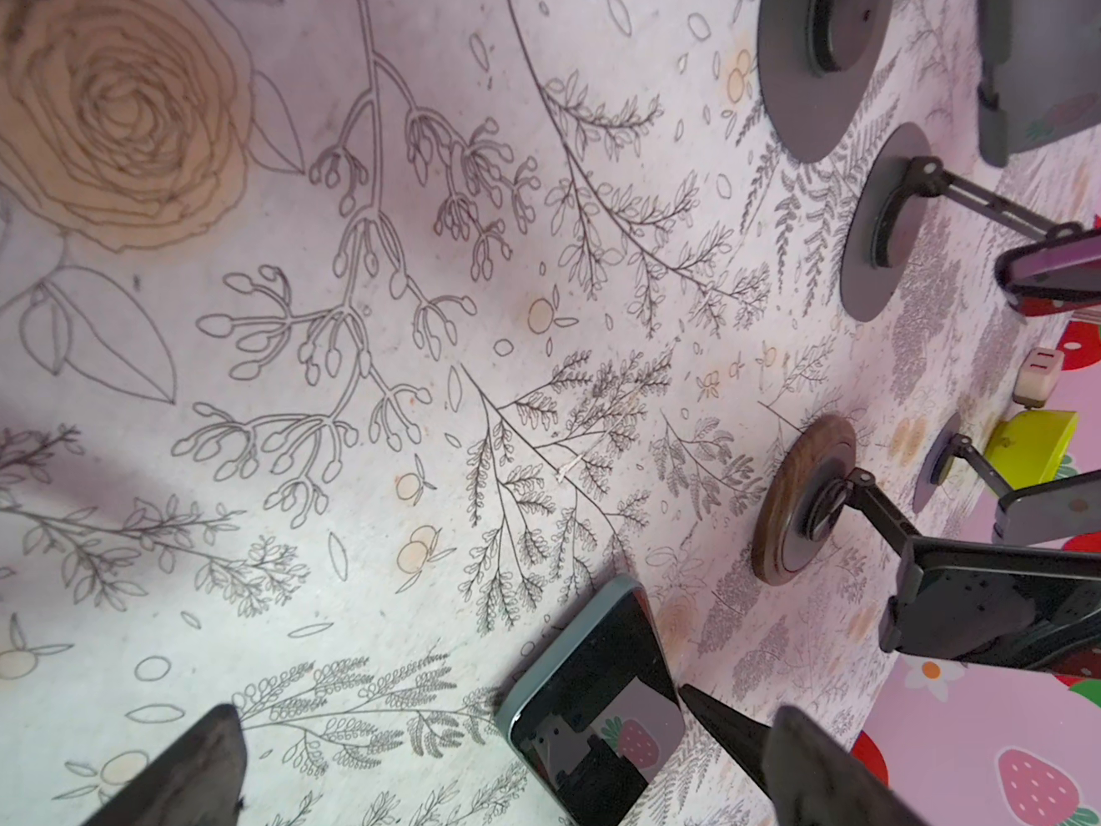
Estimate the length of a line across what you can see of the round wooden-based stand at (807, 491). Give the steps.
Physical size ≈ 9.2 cm
Edges: (767, 583), (841, 416)
Apparent size = √((841 − 767)² + (583 − 416)²) = 183 px
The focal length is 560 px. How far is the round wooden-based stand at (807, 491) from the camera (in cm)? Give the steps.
Distance from the camera = focal length × physical size / apparent size = 560 × 9.2 / 183 = 28.2 cm
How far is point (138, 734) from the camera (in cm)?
11.9
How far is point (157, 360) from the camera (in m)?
0.10
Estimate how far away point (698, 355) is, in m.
0.20
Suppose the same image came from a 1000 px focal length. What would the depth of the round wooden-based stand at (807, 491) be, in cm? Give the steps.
Distance from the camera = focal length × physical size / apparent size = 1000 × 9.2 / 183 = 50.3 cm
